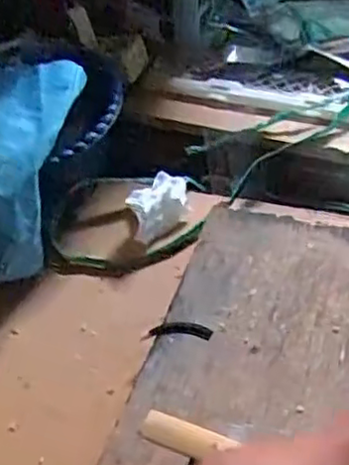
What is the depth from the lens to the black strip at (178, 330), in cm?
63.0
